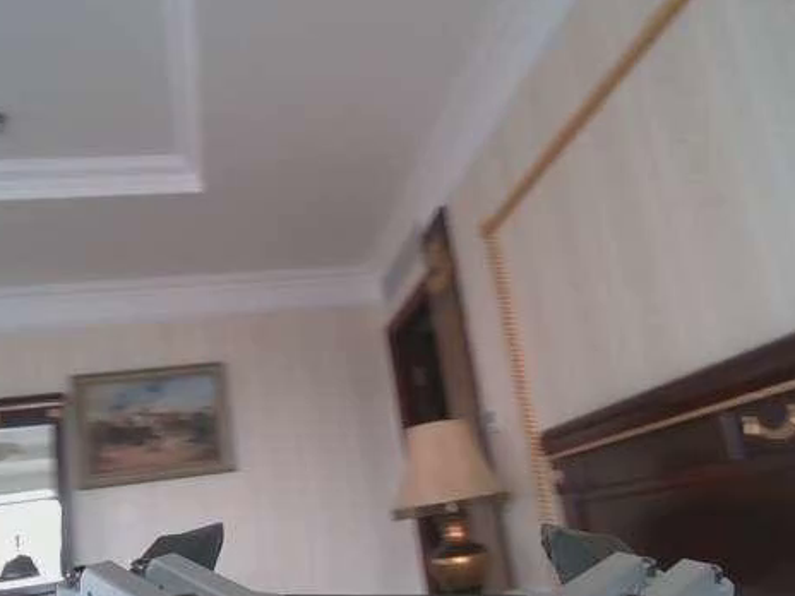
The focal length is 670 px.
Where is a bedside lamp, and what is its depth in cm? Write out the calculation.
Position in the image: (449, 473)
Opposite edges: (435, 579), (461, 420)
Size in pixels = √((461 - 435)² + (579 - 420)²) = 161 px
Real size ≈ 57.3 cm
Depth = focal length × real size / size in pixels = 670 × 57.3 / 161 = 238.5 cm
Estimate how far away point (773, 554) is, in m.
1.266
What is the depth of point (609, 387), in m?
1.800
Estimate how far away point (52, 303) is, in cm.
361.4
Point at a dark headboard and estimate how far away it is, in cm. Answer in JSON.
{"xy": [693, 468], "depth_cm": 144.9}
